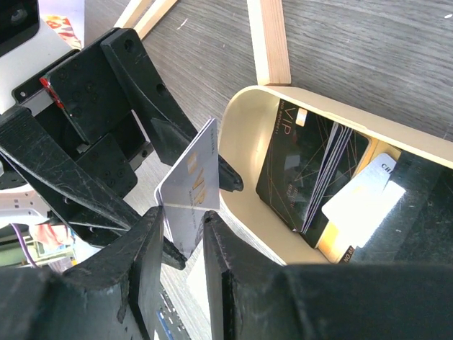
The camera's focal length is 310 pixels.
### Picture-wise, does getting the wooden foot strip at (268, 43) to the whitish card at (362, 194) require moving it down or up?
down

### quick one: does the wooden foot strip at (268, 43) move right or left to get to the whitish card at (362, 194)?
right

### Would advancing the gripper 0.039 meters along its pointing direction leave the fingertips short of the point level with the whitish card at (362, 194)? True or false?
false

